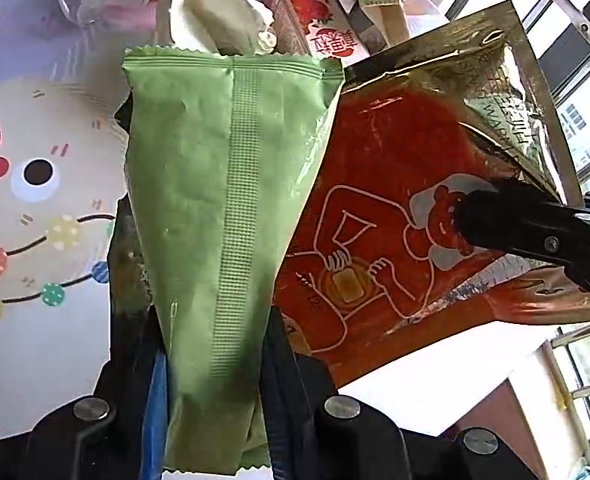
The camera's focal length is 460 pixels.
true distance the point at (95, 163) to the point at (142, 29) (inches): 5
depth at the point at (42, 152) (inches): 10
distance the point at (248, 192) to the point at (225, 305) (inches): 1
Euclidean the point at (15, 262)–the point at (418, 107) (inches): 9
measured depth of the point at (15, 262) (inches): 9
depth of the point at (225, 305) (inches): 4
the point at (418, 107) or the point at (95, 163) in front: point at (418, 107)
